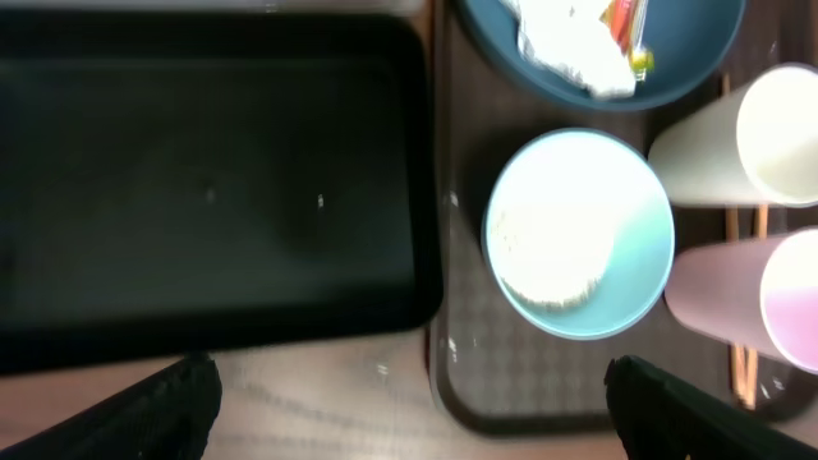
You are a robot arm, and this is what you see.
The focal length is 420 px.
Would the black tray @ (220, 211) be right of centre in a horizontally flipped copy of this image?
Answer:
Yes
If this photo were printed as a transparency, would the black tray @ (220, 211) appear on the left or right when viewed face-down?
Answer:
Right
